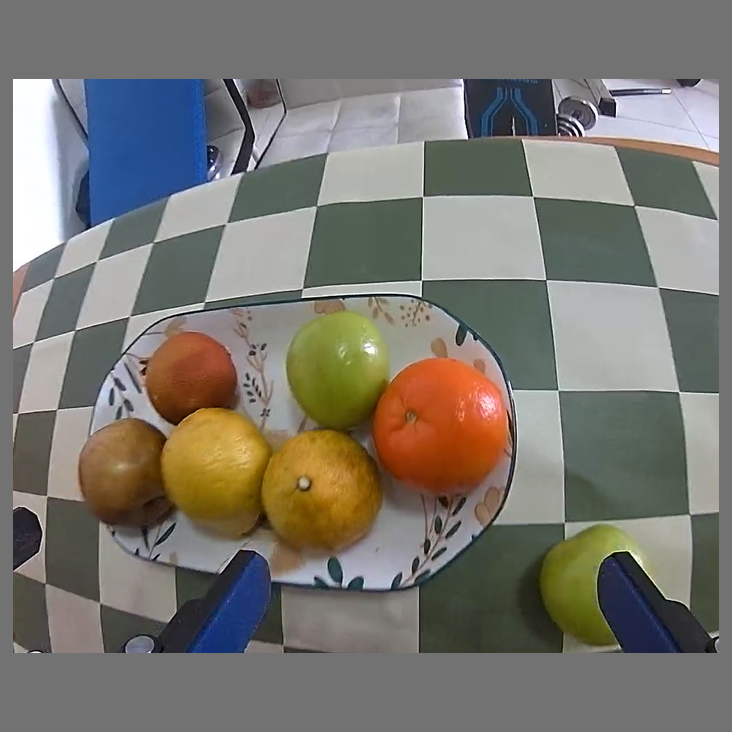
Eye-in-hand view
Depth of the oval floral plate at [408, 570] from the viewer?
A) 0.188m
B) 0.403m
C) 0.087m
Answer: A) 0.188m
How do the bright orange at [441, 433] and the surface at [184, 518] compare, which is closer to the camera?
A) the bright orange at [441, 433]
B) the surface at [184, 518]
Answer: A) the bright orange at [441, 433]
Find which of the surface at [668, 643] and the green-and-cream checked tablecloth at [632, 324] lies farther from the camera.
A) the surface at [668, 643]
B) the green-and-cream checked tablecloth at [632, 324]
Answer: B) the green-and-cream checked tablecloth at [632, 324]
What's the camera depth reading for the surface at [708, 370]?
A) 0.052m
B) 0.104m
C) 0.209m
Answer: C) 0.209m
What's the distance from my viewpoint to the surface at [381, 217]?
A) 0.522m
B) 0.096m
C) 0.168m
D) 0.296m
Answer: D) 0.296m
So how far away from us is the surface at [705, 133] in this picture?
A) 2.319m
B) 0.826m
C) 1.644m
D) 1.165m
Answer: D) 1.165m
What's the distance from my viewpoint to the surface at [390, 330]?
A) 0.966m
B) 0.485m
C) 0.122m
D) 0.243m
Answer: D) 0.243m
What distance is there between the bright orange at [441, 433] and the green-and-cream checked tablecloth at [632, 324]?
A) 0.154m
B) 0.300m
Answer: A) 0.154m
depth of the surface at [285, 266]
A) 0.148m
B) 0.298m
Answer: B) 0.298m
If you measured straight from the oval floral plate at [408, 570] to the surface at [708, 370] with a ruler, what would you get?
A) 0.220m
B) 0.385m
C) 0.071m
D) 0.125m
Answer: A) 0.220m
